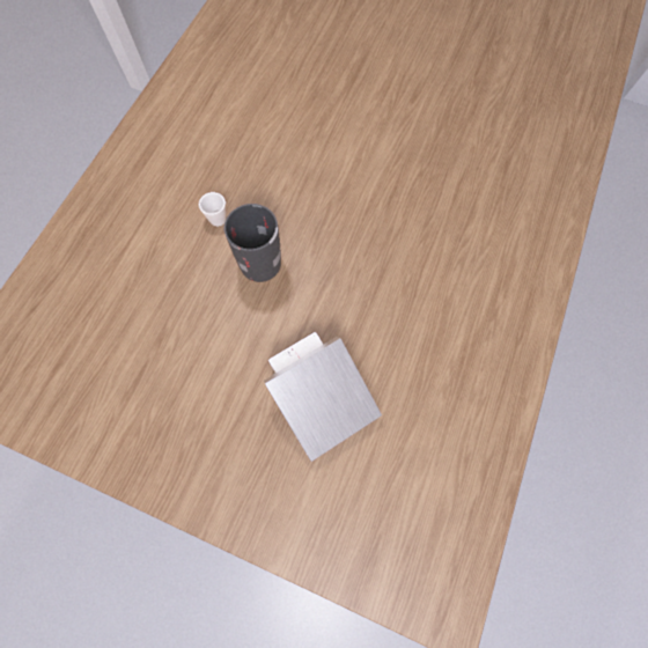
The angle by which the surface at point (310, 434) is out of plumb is 63 deg.
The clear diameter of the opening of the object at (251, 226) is 8 cm.
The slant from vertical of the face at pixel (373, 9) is 90 deg.
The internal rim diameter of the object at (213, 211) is 4 cm.
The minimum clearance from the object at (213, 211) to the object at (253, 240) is 6 cm.
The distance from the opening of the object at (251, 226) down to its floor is 12 cm.
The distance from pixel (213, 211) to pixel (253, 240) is 11 cm.
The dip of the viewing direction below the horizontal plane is 71 deg.
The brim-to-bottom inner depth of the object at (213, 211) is 4 cm.
